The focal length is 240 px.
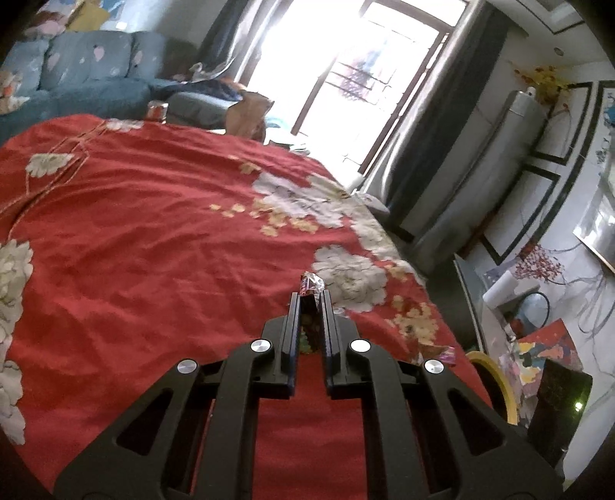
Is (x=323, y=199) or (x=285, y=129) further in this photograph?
(x=285, y=129)

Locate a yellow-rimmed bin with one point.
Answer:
(496,380)

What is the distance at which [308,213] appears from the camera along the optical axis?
0.39 metres

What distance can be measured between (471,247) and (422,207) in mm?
575

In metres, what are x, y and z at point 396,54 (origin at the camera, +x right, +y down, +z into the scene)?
(0.854, -1.832, 1.613)

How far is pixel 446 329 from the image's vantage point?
1.010ft

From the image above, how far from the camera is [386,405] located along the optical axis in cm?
5.0

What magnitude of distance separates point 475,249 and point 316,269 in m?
1.91

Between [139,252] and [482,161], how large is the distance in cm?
198.5

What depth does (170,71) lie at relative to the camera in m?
1.69

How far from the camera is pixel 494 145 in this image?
1.24 meters

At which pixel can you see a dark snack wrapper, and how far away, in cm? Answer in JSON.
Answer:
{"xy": [311, 285], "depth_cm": 14.0}

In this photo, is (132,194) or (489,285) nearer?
(132,194)

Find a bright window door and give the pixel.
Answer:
(346, 69)

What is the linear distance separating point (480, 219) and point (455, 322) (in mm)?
1120

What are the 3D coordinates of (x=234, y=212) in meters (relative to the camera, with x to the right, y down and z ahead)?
(-0.093, -0.041, 0.291)

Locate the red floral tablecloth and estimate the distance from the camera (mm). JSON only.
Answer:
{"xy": [153, 238], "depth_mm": 199}

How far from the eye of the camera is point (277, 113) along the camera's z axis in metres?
2.15

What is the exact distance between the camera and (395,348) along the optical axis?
0.23 metres

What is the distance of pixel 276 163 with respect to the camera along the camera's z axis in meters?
0.51

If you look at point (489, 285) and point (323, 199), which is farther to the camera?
point (489, 285)
